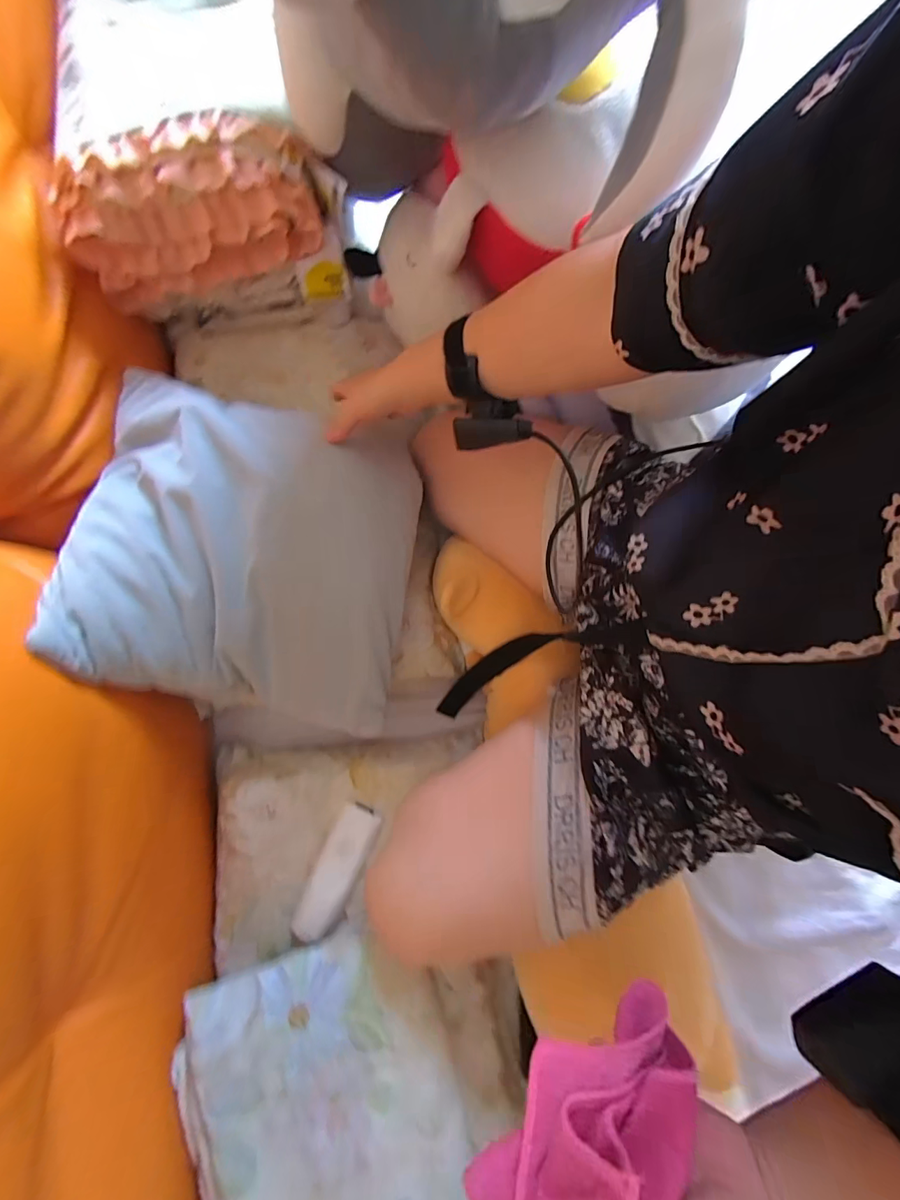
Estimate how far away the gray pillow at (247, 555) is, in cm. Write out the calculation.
Opposite edges: (67, 535), (402, 625)
True size ≈ 40.3 cm
Apparent size = sqrt((402 - 67)^2 + (625 - 535)^2) = 347 px
Focal length ≈ 430 px
Depth = focal length * true size / apparent size = 430 * 40.3 / 347 = 49.9 cm
